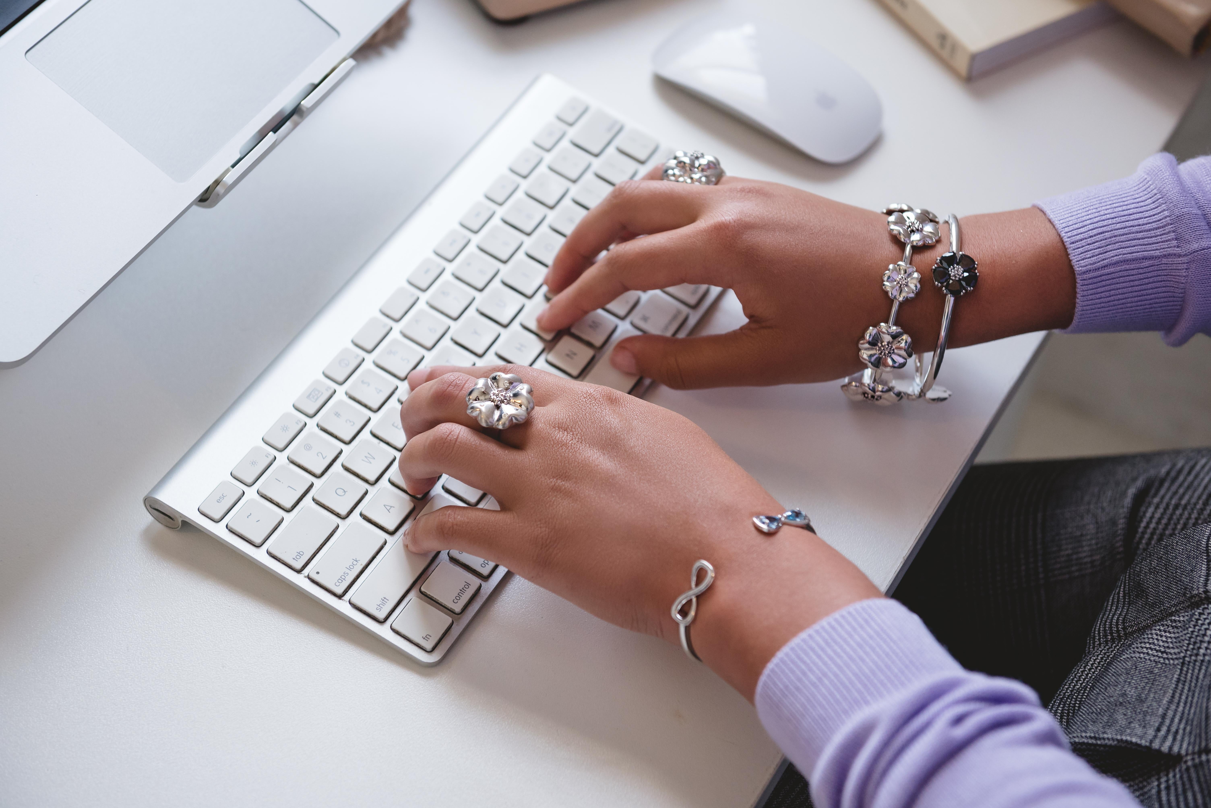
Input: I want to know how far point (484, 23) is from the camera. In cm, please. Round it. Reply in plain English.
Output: The distance between the lens and point (484, 23) is 60 cm.
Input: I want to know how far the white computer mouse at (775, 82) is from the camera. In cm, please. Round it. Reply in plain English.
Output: The distance between the lens and the white computer mouse at (775, 82) is 56 cm.
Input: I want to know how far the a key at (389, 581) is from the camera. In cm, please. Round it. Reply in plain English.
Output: The distance between the lens and the a key at (389, 581) is 44 cm.
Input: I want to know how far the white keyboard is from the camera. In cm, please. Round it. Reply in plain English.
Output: The distance between the lens and the white keyboard is 49 cm.
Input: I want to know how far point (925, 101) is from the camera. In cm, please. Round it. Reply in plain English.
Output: The distance between the lens and point (925, 101) is 58 cm.
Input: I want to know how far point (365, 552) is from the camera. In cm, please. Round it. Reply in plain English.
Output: The distance between the lens and point (365, 552) is 45 cm.
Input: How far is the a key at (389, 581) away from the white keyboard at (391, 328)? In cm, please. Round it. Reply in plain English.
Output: Straight-line distance, the a key at (389, 581) to the white keyboard at (391, 328): 11 cm.
